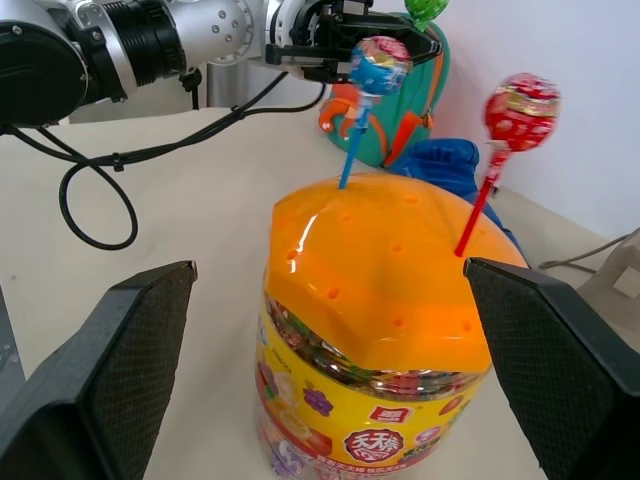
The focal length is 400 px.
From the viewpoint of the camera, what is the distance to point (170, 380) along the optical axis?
86 mm

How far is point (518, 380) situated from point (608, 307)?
41.4cm

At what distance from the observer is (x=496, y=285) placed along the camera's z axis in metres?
0.087

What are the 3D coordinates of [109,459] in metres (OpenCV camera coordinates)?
(-0.031, 0.034, 0.060)

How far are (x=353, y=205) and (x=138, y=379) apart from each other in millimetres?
145

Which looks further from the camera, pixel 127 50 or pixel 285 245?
pixel 127 50

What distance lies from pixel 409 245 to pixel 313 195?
0.211 feet

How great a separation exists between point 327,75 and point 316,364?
0.214 m

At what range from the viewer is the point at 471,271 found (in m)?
0.101

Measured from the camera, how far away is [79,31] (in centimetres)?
24.4

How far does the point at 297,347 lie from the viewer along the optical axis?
7.58 inches

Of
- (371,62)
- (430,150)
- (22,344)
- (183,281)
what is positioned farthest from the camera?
(430,150)

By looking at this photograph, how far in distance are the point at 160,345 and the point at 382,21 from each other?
28.6 centimetres

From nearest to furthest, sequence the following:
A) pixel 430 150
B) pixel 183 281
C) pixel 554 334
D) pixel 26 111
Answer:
pixel 554 334, pixel 183 281, pixel 26 111, pixel 430 150

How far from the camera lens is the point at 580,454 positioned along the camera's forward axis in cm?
6.1

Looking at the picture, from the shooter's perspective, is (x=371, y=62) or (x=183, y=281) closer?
(x=183, y=281)

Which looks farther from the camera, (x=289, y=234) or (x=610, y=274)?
(x=610, y=274)

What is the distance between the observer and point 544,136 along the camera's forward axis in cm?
14.5

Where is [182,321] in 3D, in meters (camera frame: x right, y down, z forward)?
(-0.031, 0.020, 0.094)

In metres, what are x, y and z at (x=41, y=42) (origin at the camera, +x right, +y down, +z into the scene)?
(-0.152, -0.110, 0.219)

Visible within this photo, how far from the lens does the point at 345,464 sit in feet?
0.720

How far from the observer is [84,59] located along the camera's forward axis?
0.810 feet

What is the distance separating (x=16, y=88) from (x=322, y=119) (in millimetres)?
594
